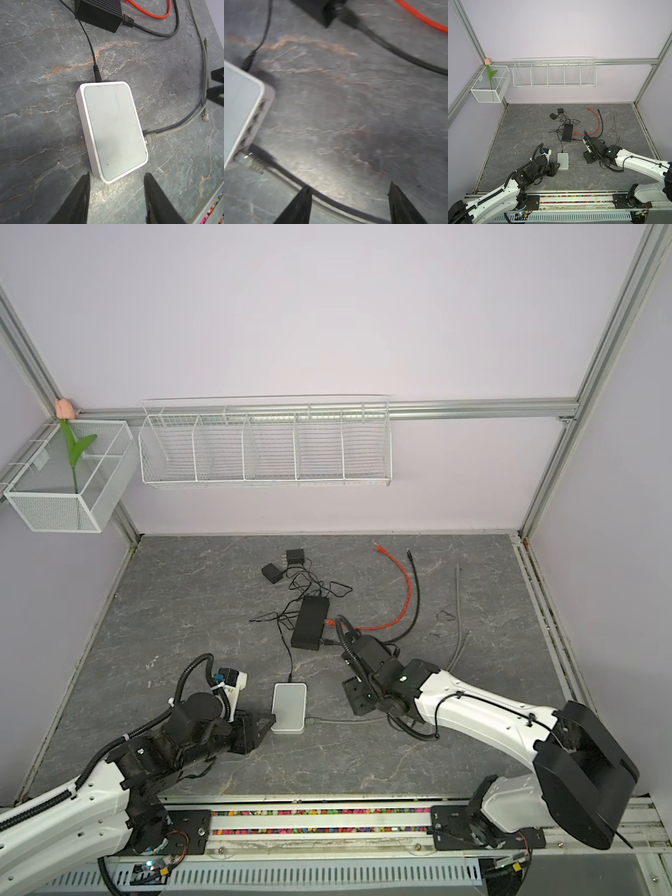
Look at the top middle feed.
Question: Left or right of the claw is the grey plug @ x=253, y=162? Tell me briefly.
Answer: Left for the grey plug @ x=253, y=162.

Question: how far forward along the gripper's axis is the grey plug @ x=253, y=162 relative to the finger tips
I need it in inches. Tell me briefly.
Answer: 2.2 in.

